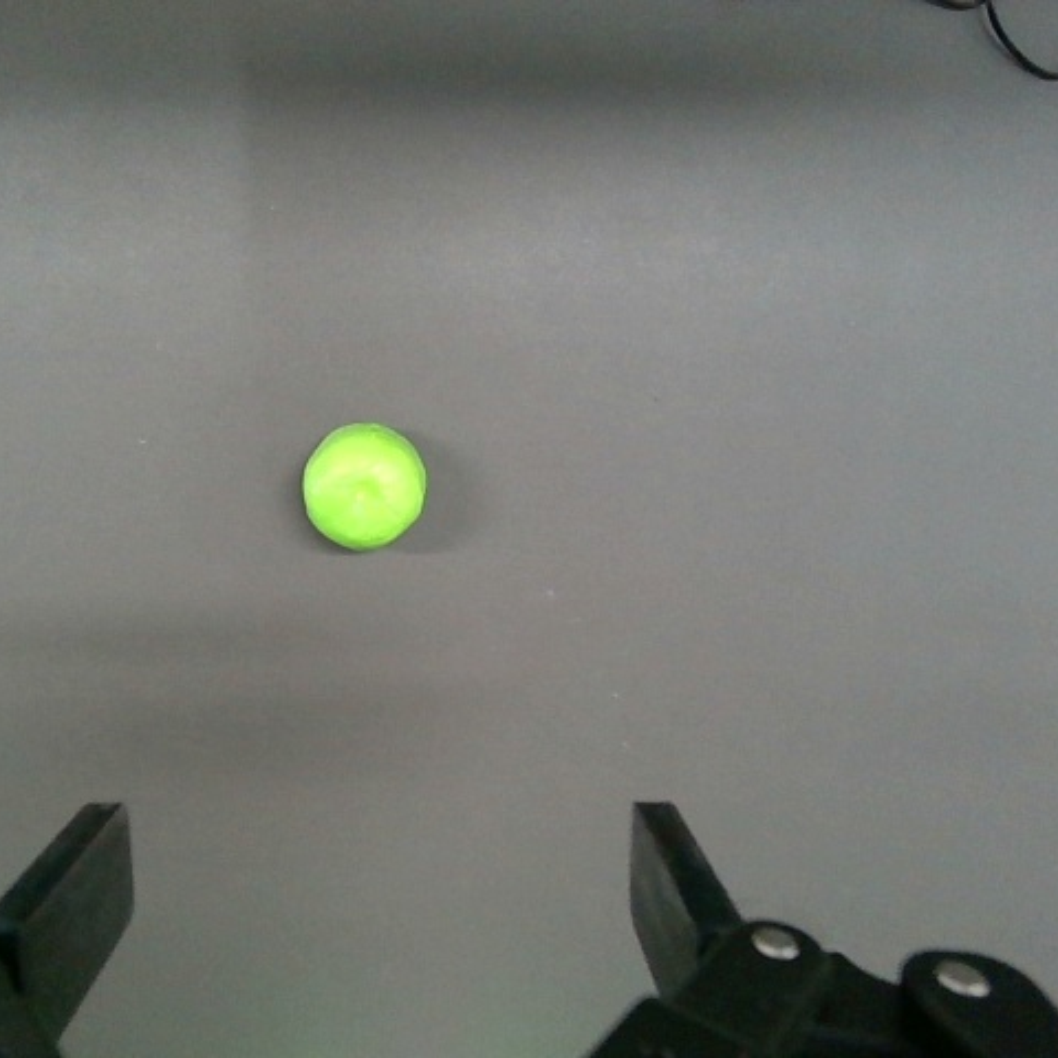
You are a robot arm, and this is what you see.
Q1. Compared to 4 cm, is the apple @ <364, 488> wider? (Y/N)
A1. Y

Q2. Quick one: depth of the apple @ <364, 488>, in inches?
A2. 19.8

